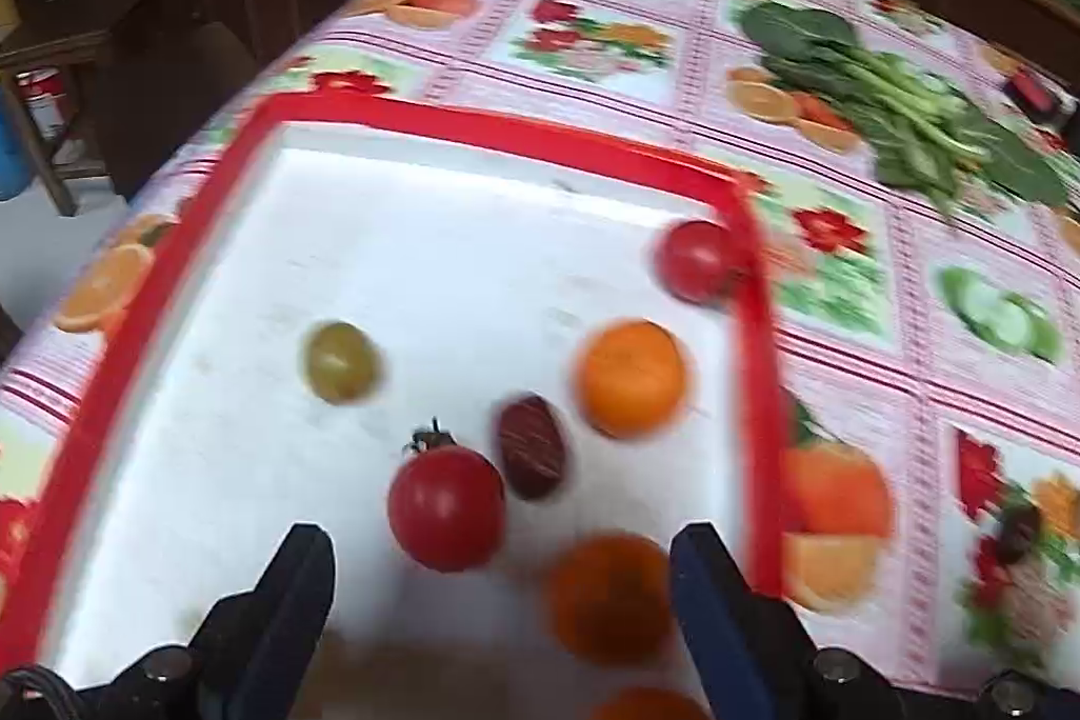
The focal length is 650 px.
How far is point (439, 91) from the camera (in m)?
0.301
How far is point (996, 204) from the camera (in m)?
0.296
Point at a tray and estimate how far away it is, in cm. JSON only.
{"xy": [475, 242], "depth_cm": 24.1}
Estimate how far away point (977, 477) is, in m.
0.200
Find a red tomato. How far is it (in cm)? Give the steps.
Position in the image: (445, 503)
Edges: (422, 563), (475, 451)
Span in pixels = √((475 − 422)² + (563 − 451)²) = 124 px
True span ≈ 3.3 cm
Distance = focal length × true span ÷ span in pixels = 650 × 3.3 ÷ 124 = 17.3 cm
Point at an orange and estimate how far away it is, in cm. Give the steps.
Position in the image: (633, 375)
Edges: (621, 321), (641, 435)
Span in pixels = √((641 − 621)² + (435 − 321)²) = 116 px
True span ≈ 3.4 cm
Distance = focal length × true span ÷ span in pixels = 650 × 3.4 ÷ 116 = 19.1 cm
